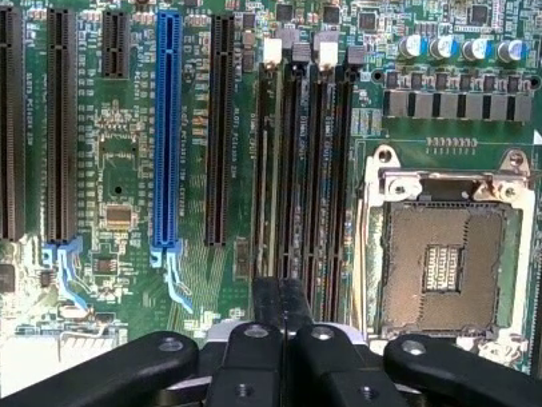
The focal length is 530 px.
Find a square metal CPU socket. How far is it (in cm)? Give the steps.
Position in the image: (443, 244)
Opposite edges: (383, 268), (496, 271)
Apparent size = √((496 − 383)² + (271 − 268)²) = 113 px
Real size ≈ 4.9 cm
Depth = focal length × real size / apparent size = 530 × 4.9 / 113 = 23.0 cm
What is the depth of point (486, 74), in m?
0.212
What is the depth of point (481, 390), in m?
0.088
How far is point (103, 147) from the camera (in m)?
0.206
